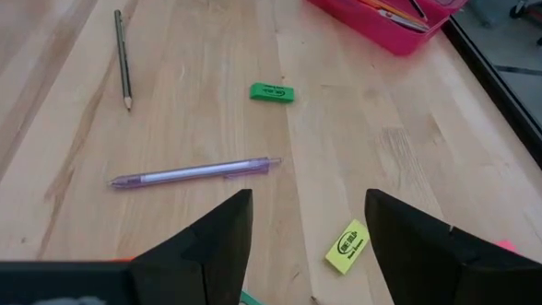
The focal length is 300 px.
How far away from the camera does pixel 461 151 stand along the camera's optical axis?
0.33 meters

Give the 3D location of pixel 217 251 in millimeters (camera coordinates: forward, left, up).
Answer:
(66, 12, -22)

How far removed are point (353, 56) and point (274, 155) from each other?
0.704 ft

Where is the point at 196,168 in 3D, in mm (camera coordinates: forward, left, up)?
(258, 63, -13)

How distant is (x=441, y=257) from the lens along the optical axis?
6.3 cm

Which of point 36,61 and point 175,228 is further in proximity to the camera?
point 36,61

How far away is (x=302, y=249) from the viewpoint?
237 mm

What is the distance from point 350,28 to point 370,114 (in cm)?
18.6

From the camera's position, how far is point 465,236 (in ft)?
0.22

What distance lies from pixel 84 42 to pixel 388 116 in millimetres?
357

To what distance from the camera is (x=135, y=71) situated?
1.062 ft

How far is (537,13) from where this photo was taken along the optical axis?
8.674 feet

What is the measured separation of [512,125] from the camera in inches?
14.70

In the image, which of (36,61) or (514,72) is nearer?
(36,61)

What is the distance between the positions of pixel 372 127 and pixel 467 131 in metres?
0.13

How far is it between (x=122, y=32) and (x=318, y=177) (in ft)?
0.93

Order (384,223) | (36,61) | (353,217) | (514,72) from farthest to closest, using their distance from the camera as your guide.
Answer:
(514,72) > (36,61) > (353,217) > (384,223)

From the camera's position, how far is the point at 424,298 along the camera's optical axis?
0.230ft

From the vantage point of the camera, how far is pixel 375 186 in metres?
0.28

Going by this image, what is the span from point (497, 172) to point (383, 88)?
15.9 centimetres

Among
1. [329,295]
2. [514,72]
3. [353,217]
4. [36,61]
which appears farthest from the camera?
[514,72]

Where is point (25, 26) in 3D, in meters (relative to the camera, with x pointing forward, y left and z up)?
(0.337, 0.274, 0.141)

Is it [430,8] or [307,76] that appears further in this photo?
[430,8]
